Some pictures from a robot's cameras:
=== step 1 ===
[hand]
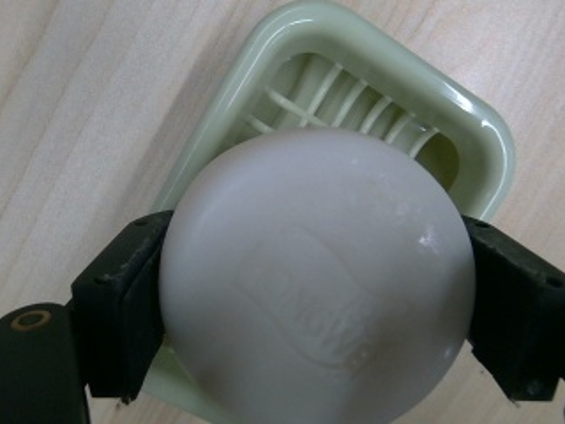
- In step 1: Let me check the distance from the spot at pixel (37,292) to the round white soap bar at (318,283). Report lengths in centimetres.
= 11.7
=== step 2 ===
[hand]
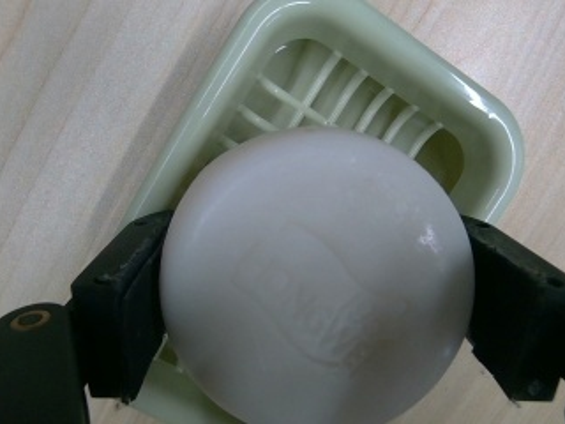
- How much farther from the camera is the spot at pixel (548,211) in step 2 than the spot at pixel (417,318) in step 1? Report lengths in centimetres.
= 6.8
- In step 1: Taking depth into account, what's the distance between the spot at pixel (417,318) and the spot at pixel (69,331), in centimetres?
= 6.1
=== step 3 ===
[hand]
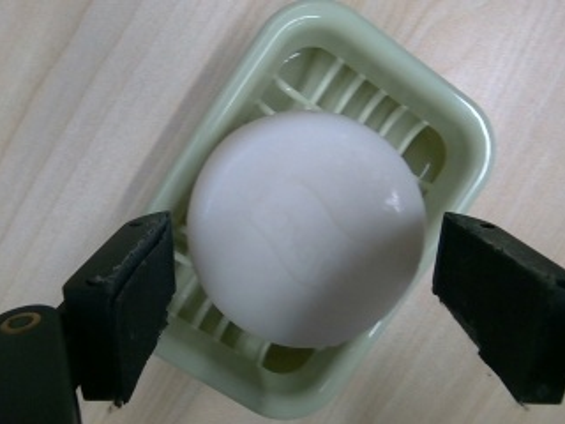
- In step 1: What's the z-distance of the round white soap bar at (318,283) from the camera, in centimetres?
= 7.1
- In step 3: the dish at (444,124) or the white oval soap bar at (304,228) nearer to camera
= white oval soap bar
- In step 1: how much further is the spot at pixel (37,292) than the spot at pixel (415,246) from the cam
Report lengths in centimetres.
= 6.5
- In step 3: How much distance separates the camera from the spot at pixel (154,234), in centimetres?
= 8.3
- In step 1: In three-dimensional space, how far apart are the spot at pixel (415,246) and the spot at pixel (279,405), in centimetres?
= 4.0
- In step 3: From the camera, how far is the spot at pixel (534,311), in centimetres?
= 7.0
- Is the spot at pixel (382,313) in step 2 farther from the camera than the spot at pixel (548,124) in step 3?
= Nope.
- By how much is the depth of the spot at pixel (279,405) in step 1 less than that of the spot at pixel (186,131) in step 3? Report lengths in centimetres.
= 6.9
